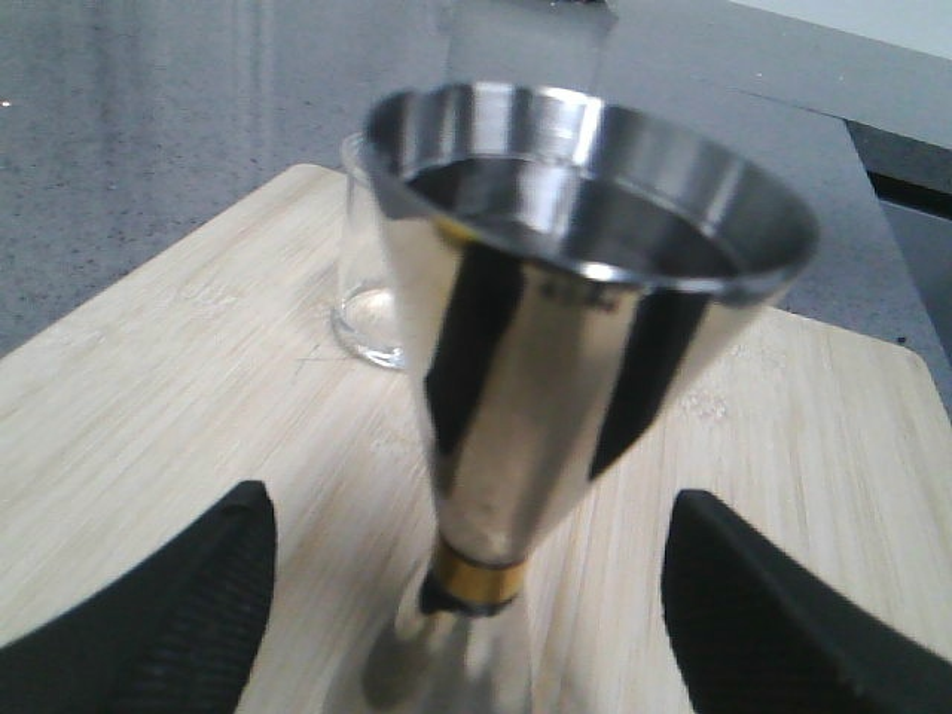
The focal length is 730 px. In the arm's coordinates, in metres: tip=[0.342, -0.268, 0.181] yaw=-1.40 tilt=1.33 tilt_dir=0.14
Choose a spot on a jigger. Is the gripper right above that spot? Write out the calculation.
Jigger: at (558, 335)
Spot straight below the gripper: (452, 621)
Offset right in the picture ≈ -0.002 m
Offset up in the picture ≈ -0.021 m (as if seen from straight overhead; perspective puts the point's pixel above the landing spot)
Picture right, in the arm's axes = (cos(yaw), sin(yaw)) = (cos(-1.40), sin(-1.40)) = (0.170, -0.985)
Picture up, in the arm's axes = (-sin(yaw), cos(yaw)) = (0.985, 0.170)
Move = offset right · picture right + offset up · picture up = -0.002 · (0.170, -0.985) + (-0.021) · (0.985, 0.170) = (-0.021, -0.002) m
Goal = tip + move = (0.342, -0.268) + (-0.021, -0.002) = (0.321, -0.270) m
Distance to move = √((-0.021)² + (-0.002)²) = 0.021 m
Lined up (within 0.02 m)? 0.021 ≥ 0.02, so no
